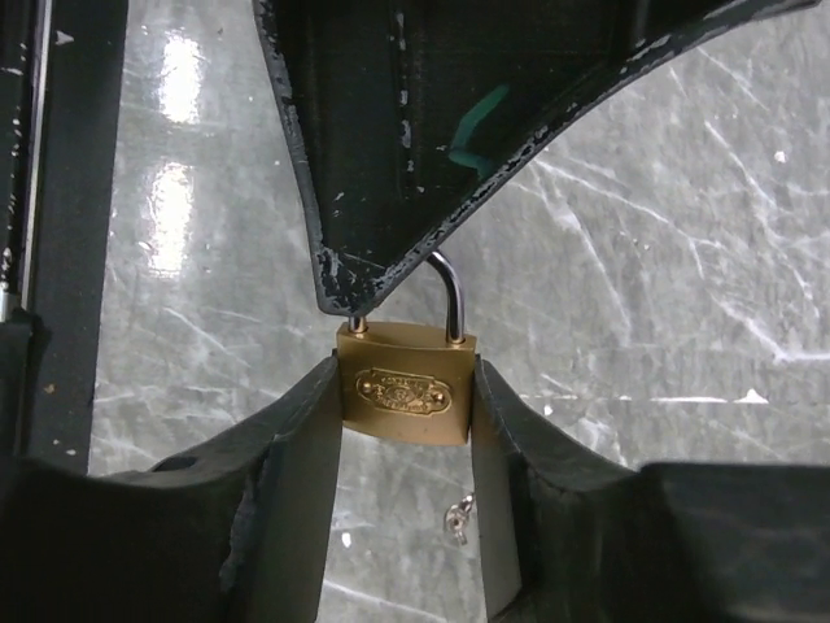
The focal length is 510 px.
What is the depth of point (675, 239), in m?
0.346
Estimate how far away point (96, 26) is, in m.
0.264
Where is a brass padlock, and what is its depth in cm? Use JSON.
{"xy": [405, 373], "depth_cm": 13.3}
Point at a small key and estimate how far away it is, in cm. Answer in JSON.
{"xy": [457, 518], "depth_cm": 30.5}
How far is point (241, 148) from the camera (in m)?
0.278
